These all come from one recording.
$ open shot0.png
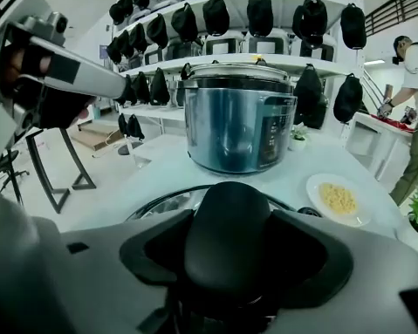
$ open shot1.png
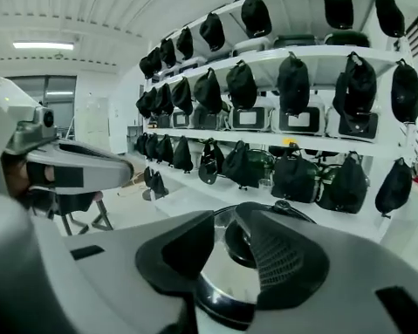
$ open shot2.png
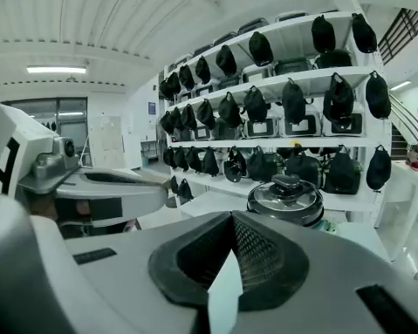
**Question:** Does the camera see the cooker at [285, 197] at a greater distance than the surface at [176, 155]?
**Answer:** No.

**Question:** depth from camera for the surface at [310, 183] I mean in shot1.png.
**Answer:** 618 mm.

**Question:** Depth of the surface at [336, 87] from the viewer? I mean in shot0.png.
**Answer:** 606 mm.

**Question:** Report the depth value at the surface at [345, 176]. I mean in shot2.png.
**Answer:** 478 mm.

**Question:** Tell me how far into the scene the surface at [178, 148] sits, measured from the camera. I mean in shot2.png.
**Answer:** 1406 mm.

